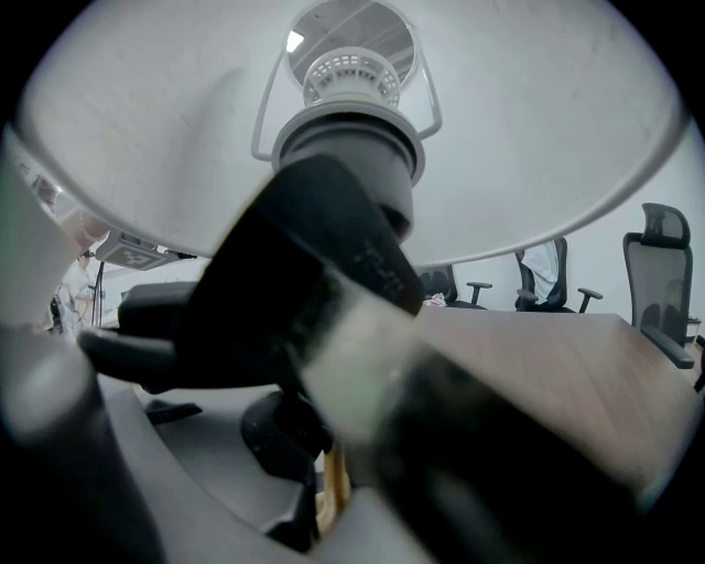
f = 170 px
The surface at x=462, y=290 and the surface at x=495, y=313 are 1.23 m apart.
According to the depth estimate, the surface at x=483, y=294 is 1.32 m from the camera.
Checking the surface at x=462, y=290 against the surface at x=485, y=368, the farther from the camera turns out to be the surface at x=462, y=290.
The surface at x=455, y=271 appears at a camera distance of 1.48 m.
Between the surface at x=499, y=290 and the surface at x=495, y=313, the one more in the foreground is the surface at x=495, y=313.
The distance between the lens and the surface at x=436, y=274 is 1.44 m.
